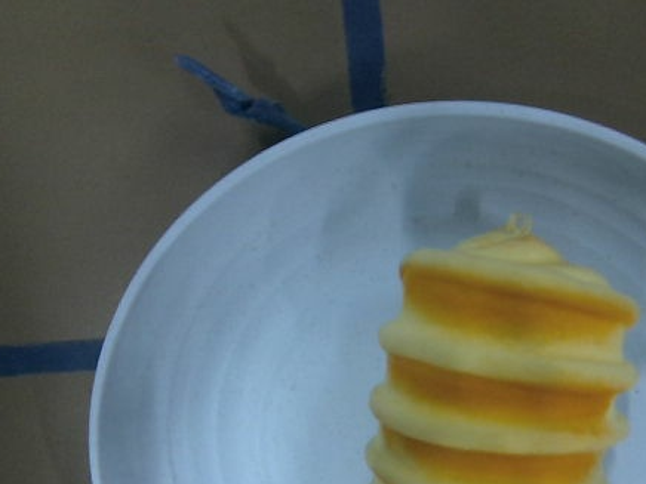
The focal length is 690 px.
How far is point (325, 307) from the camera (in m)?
0.197
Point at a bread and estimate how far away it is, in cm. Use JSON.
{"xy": [492, 450], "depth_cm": 15.2}
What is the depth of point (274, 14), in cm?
18.0
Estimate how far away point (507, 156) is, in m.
0.171
